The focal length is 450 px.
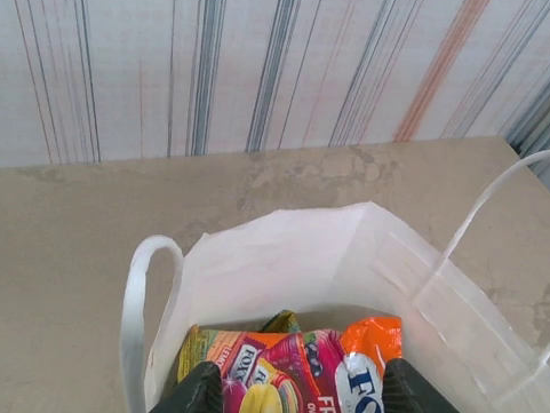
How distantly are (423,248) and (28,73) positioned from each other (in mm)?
433

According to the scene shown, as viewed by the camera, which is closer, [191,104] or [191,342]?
[191,342]

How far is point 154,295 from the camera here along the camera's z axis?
1.568 feet

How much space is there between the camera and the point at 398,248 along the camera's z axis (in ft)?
0.917

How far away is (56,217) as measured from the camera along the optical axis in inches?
20.36

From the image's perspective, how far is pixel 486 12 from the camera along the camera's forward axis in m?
0.603

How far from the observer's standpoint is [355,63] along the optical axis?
0.601m

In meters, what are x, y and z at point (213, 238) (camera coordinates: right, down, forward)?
(-0.034, 0.018, 0.249)

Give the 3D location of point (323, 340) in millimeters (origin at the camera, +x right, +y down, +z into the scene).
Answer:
(35, 97, 319)

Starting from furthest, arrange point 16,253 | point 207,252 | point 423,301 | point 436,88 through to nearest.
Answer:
point 436,88 > point 16,253 > point 423,301 > point 207,252

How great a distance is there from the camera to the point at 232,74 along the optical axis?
21.85 inches

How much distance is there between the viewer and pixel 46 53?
46.4cm

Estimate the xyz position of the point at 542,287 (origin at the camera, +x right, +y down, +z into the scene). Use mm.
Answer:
(382, 115, 609)

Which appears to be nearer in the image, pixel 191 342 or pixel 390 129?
pixel 191 342

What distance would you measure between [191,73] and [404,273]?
367 millimetres

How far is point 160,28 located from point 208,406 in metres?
0.470

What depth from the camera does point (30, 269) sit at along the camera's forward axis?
1.544 feet

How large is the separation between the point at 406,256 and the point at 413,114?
1.631 ft

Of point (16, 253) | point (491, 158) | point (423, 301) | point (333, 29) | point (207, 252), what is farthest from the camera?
point (491, 158)

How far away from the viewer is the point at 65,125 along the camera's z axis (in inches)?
20.97

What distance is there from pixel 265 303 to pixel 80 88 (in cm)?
33.1

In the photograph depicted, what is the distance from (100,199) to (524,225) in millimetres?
624

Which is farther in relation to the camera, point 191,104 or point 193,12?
point 191,104
